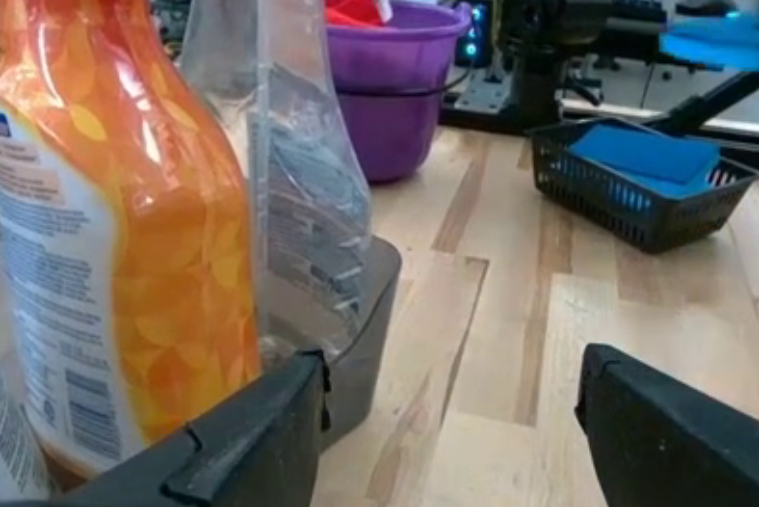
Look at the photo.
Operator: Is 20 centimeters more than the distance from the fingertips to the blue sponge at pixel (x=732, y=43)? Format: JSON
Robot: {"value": false}
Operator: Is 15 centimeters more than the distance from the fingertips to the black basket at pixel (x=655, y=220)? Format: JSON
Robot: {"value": false}
